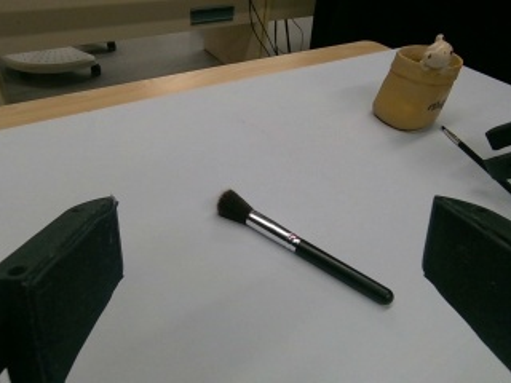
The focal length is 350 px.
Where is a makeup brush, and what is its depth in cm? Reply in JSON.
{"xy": [305, 252], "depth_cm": 25.9}
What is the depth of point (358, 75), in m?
0.530
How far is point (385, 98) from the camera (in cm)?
41.2
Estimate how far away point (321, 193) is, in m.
0.322
